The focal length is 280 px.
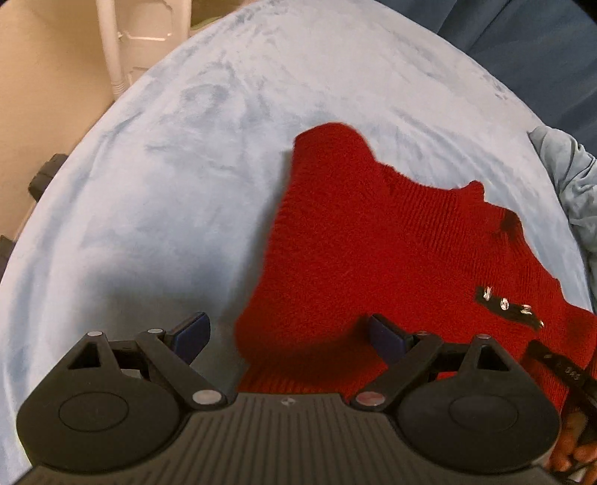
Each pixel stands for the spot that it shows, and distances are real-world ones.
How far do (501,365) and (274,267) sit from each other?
0.412ft

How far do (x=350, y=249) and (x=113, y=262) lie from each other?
6.64 inches

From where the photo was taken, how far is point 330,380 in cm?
14.8

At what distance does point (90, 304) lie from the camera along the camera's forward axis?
0.156 metres

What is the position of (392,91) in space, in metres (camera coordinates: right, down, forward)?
(0.157, -0.246, 0.367)

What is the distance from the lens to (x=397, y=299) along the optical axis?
182mm

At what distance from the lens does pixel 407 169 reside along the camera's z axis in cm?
29.5

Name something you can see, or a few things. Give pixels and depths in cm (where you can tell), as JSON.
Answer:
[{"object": "dark blue curtain", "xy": [522, 41]}, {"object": "small red knit sweater", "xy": [377, 254], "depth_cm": 18.6}, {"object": "white pipe", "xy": [112, 49], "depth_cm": 37.4}, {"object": "pale blue crumpled garment", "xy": [571, 179]}]

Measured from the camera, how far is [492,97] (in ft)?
1.831

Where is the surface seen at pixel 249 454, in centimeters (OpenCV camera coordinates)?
(-0.8, 4.0, 4.1)

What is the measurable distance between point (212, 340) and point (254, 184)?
0.129m

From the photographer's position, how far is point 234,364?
17.0 cm

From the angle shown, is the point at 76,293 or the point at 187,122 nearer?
the point at 76,293

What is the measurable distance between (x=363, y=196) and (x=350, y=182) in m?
0.014

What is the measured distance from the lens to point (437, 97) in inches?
16.31

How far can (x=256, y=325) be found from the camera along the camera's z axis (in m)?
0.148

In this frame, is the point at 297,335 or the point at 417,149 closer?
the point at 297,335

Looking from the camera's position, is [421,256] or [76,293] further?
[421,256]
